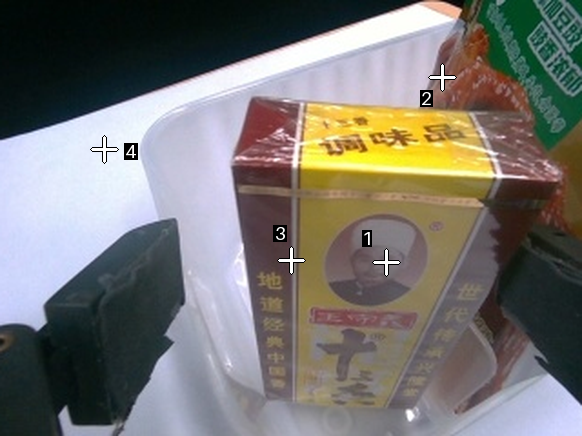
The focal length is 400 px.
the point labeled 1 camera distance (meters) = 0.076
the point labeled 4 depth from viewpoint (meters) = 0.308
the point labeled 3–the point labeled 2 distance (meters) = 0.129
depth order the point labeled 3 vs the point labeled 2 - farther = point labeled 2
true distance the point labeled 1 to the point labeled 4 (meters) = 0.289
